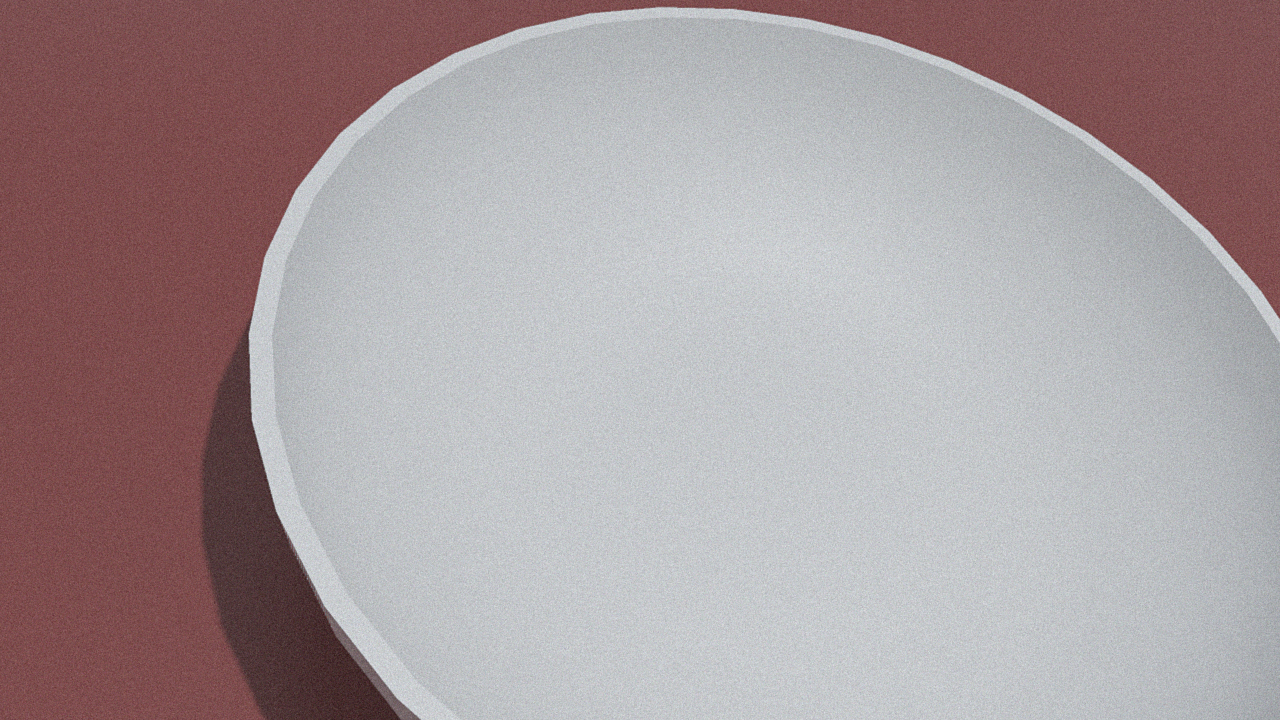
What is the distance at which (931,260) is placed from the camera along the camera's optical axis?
253 millimetres

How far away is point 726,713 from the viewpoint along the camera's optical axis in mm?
196

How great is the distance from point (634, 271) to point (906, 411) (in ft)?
0.191

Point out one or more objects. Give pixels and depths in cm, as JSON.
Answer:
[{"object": "bowl", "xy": [765, 393], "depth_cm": 23.8}]

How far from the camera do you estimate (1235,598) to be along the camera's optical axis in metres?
0.199

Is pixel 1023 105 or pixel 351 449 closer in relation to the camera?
pixel 351 449

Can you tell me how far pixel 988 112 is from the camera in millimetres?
244

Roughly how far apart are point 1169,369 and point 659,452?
9.3 cm

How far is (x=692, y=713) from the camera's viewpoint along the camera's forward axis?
194 mm

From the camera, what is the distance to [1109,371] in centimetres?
23.5

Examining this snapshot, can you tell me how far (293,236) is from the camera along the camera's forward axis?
0.186 meters

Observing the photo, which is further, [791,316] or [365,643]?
[791,316]

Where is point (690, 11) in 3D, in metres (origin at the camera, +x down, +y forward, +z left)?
(-0.065, 0.240, -0.009)

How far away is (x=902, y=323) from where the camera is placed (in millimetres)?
251

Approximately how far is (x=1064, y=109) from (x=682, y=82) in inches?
4.88

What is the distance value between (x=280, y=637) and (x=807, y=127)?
138mm

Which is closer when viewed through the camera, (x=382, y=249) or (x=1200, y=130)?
(x=382, y=249)

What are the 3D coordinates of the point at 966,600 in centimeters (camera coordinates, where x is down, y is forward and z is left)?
(4.1, 21.7, -5.5)
